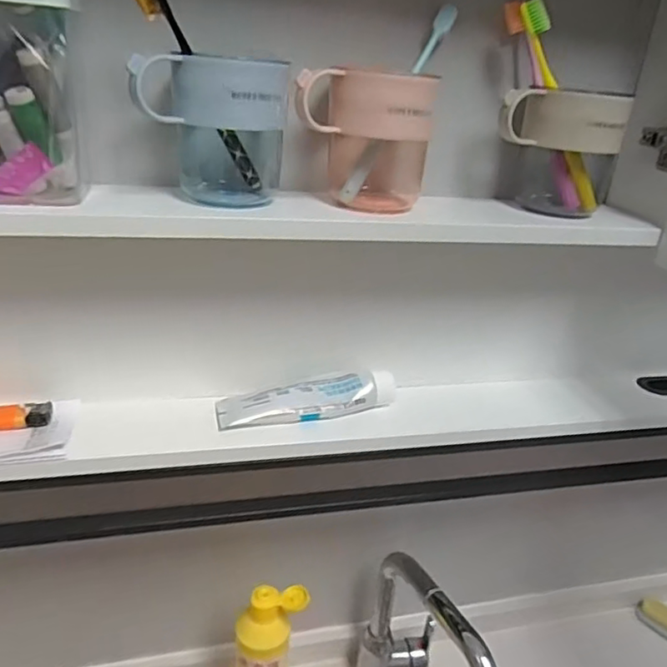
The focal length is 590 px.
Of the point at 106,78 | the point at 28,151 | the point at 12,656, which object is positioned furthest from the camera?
the point at 12,656

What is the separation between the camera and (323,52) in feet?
1.854

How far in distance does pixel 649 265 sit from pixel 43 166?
1.600 ft

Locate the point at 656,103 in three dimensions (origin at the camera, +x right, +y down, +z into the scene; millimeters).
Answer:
(293, -209, 530)

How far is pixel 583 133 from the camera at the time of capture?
1.547 feet

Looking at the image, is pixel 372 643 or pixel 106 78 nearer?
pixel 106 78

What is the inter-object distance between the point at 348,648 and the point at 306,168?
23.22 inches

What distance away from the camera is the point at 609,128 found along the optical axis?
468 mm

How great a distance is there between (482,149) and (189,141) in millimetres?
261

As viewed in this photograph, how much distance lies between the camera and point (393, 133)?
0.459 metres

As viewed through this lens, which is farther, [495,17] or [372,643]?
[372,643]

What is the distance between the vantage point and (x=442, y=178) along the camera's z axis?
1.741 ft

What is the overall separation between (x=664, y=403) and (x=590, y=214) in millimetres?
245

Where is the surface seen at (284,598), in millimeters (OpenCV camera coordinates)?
(-46, 249, 559)

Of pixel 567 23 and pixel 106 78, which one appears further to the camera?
pixel 567 23

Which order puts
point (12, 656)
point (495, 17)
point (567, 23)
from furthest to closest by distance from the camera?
point (12, 656) > point (567, 23) > point (495, 17)

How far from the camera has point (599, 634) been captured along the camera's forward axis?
810 millimetres

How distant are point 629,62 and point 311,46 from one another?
30.2 centimetres

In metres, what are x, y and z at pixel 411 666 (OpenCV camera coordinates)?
(0.092, 0.392, 0.703)

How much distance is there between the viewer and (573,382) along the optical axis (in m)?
0.642

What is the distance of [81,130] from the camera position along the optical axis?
44.4cm

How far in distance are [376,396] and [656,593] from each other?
1.921 ft

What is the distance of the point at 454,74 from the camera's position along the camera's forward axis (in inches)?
19.69
